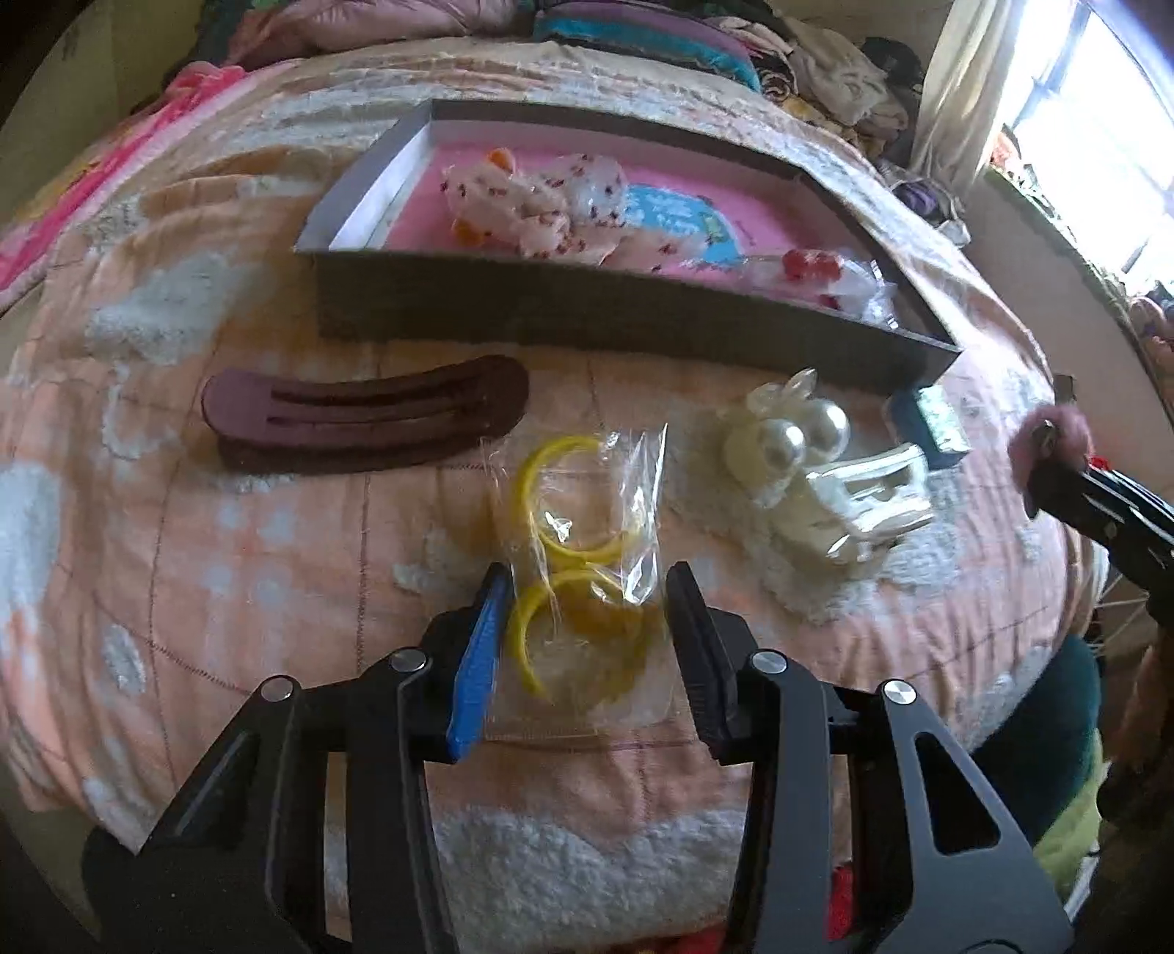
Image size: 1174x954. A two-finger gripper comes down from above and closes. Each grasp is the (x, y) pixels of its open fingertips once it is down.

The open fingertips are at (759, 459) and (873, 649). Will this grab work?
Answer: No

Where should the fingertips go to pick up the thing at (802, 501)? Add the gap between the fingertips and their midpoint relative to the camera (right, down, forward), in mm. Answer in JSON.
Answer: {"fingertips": [[766, 547], [850, 434]], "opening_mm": 73, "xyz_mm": [84, 6, 151]}

